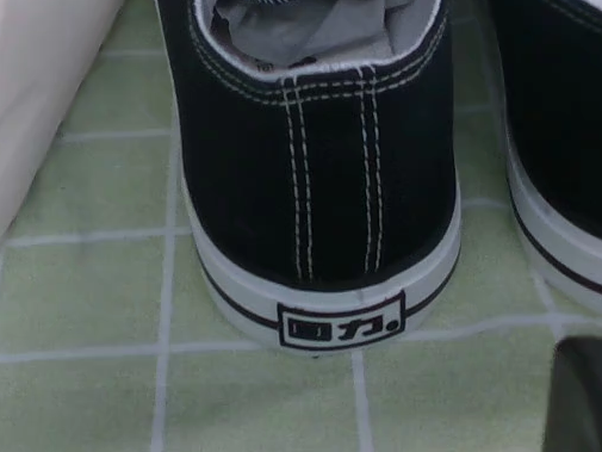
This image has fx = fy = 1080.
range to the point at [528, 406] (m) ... 0.265
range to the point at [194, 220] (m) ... 0.277
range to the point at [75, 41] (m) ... 0.338
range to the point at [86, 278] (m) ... 0.298
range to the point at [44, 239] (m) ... 0.308
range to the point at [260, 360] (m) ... 0.277
